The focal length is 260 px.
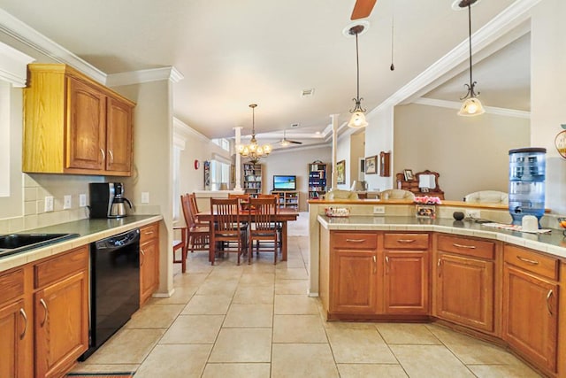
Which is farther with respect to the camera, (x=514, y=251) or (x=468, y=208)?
(x=468, y=208)

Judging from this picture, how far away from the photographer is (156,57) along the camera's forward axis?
2.65 metres

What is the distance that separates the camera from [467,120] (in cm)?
542

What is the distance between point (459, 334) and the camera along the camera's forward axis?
222 cm

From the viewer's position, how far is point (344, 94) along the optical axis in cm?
453

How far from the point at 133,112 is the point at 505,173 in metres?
6.65

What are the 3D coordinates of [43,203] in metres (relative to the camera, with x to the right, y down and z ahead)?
(-2.00, 0.12, 2.21)

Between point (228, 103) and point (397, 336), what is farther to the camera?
point (228, 103)

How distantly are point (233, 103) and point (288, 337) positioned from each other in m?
3.52

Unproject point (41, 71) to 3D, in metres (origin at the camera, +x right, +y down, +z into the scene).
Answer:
(-1.83, -0.89, 2.00)

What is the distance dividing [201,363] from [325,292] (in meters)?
1.27

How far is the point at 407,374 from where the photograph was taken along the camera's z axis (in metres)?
1.75

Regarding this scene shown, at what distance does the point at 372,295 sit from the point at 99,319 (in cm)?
221

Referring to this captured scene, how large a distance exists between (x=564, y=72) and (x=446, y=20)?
3.56ft

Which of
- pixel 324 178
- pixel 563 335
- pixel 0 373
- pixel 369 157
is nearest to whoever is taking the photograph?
pixel 0 373

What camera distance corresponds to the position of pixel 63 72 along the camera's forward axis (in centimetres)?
202

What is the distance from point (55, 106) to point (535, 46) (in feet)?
13.3

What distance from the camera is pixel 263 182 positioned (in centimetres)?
1143

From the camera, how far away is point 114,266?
2.15 meters

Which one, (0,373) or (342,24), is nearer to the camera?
(0,373)

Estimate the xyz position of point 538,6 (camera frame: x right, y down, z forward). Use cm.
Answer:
(223, -159, 232)

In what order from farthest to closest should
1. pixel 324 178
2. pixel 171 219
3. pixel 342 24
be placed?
pixel 324 178 → pixel 171 219 → pixel 342 24

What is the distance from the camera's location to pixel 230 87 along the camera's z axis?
3645 mm
